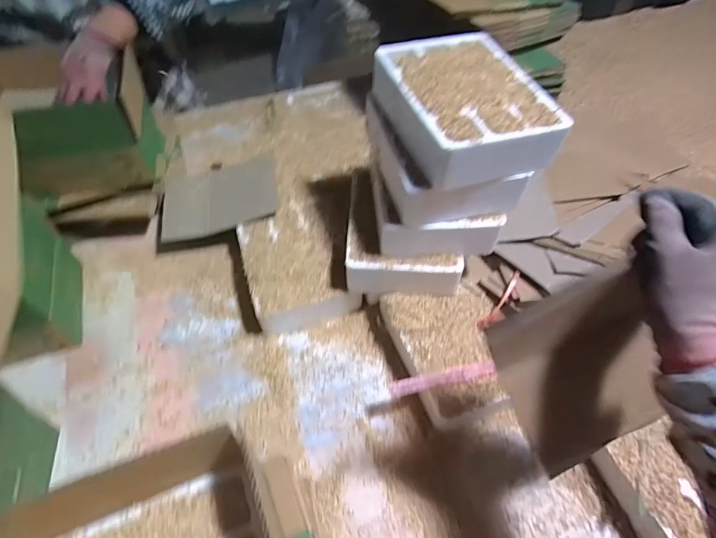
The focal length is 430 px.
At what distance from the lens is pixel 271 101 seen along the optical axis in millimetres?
1211

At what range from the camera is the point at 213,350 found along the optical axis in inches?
29.22

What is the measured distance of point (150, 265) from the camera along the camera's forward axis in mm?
866

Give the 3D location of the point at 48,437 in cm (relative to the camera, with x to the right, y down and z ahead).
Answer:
(-44.5, 24.2, 61.4)

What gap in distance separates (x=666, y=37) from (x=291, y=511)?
161.2cm

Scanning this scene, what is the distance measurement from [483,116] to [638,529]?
579 millimetres

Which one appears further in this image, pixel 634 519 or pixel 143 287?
pixel 143 287

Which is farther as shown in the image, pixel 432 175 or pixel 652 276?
pixel 432 175

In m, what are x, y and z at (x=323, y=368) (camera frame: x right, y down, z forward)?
(-0.059, 0.167, 0.725)

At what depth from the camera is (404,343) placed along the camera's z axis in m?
0.68

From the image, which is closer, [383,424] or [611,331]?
[611,331]

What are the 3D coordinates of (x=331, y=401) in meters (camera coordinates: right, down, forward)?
(-0.042, 0.212, 0.688)

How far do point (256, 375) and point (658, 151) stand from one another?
99.3 centimetres

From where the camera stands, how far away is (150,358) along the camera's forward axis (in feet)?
2.41

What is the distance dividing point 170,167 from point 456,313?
69.4 cm

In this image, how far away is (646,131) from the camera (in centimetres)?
101.3

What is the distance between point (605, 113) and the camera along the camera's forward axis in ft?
3.47

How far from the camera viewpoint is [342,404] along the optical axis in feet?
2.25

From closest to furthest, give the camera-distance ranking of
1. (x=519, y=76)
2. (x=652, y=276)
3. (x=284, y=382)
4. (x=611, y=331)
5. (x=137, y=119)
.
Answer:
1. (x=652, y=276)
2. (x=611, y=331)
3. (x=519, y=76)
4. (x=284, y=382)
5. (x=137, y=119)

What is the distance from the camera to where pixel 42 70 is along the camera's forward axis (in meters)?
0.95

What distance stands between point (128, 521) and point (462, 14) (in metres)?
0.95

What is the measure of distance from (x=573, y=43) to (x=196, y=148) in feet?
3.88

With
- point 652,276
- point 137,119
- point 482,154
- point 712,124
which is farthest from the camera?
point 712,124
